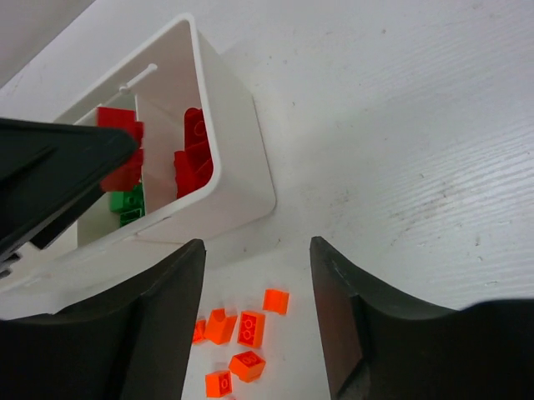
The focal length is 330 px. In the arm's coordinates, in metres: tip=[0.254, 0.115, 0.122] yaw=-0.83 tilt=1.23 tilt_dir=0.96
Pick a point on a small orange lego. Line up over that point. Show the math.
Small orange lego: at (277, 299)
Spot straight below the gripper: (337, 265)
Gap right in the image ≈ -0.046 m
Gap up in the image ≈ -0.023 m
Image right, in the arm's axes = (cos(yaw), sin(yaw)) = (cos(-0.83), sin(-0.83)) = (0.675, -0.738)
Image up, in the arm's axes = (-sin(yaw), cos(yaw)) = (0.738, 0.675)
Move = gap right * image right + gap up * image up = -0.046 * (0.675, -0.738) + (-0.023) * (0.738, 0.675) = (-0.048, 0.018) m
New position = tip + move = (0.254, 0.115) + (-0.048, 0.018) = (0.206, 0.133) m
Length of the move = sqrt((-0.048)^2 + 0.018^2) = 0.051 m
Lined up to begin with (within 0.02 m)? 0.051 >= 0.02, so no
